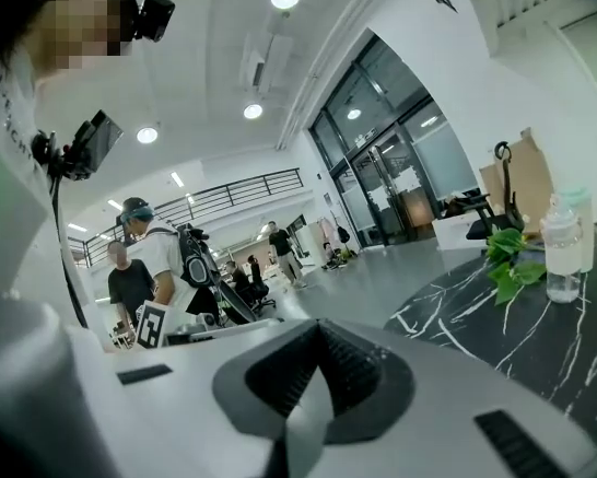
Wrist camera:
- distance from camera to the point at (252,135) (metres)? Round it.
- 4.98 metres
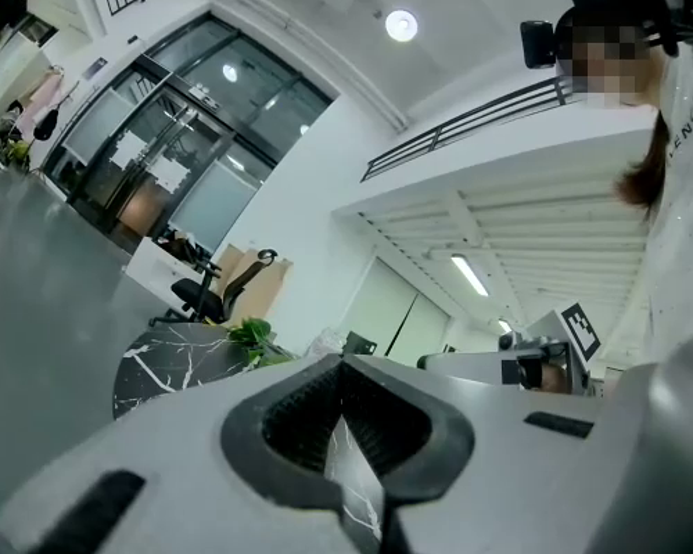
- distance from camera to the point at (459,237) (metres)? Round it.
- 2.75 metres
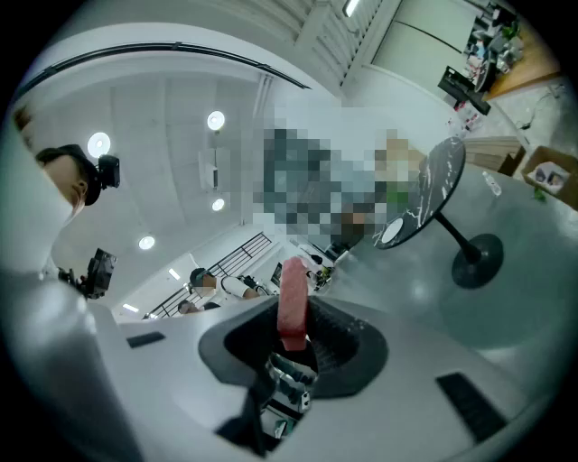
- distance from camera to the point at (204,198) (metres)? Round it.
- 4.60 metres
